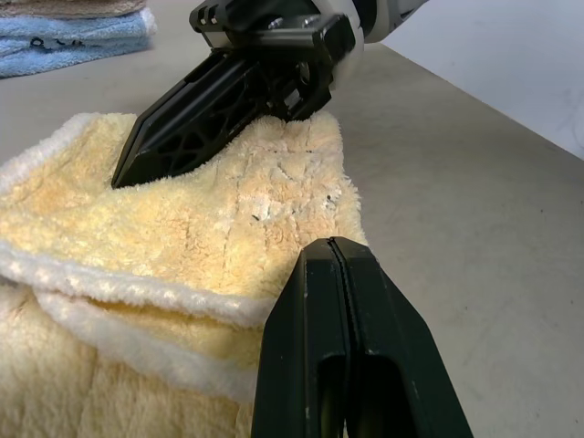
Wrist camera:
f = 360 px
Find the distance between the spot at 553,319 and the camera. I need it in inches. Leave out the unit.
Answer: 4.5
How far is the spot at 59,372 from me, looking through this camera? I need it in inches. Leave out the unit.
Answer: 3.4
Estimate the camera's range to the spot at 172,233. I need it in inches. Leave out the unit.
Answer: 4.5
